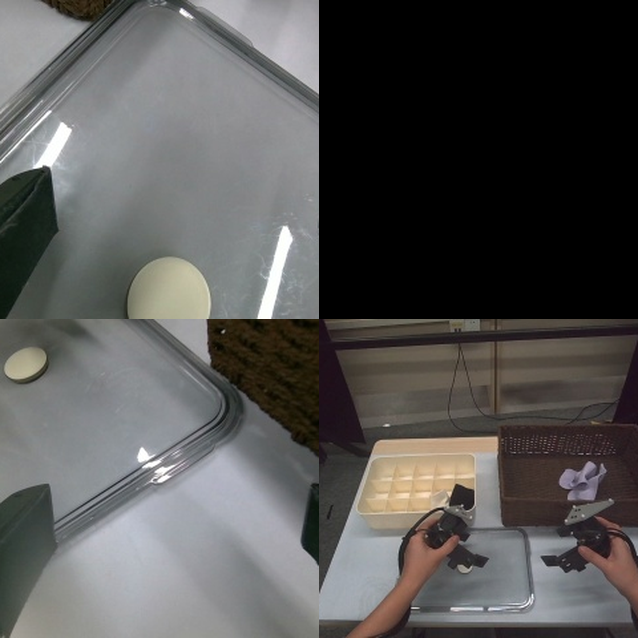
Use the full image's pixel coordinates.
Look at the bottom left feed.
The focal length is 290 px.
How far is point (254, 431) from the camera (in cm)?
17.1
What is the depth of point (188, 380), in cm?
19.6
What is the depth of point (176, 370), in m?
0.202
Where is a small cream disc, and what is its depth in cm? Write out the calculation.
Location: (27, 363)
Edges: (5, 376), (47, 355)
Size in the image = sqrt((47 - 5)^2 + (376 - 355)^2) = 47 px
Actual size: about 3.6 cm
Distance from the camera = focal length * actual size / size in the image = 290 * 3.6 / 47 = 22.2 cm
